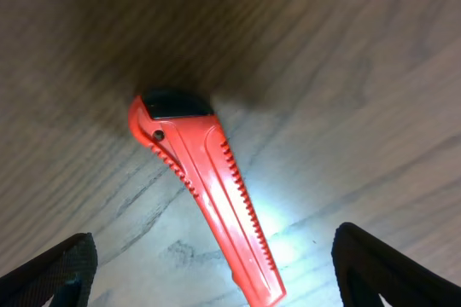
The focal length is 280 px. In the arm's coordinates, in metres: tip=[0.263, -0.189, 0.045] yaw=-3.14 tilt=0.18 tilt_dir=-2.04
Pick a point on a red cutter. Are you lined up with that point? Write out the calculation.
Red cutter: pixel (206, 184)
Going straight down, the gripper lands at: (200, 201)
Error right in the image ≈ 0.003 m
Error up in the image ≈ 0.009 m
Image right, in the arm's axes = (cos(yaw), sin(yaw)) = (cos(-3.14), sin(-3.14)) = (-1.000, -0.002)
Image up, in the arm's axes = (-sin(yaw), cos(yaw)) = (0.002, -1.000)
Move = error right × image right + error up × image up = 0.003 × (-1.000, -0.002) + 0.009 × (0.002, -1.000) = (-0.003, -0.009) m
Goal = tip + move = (0.263, -0.189) + (-0.003, -0.009) = (0.260, -0.198) m
Length of the move = √((-0.003)² + (-0.009)²) = 0.009 m
Lined up (within 0.02 m)? 0.009 < 0.02, so yes
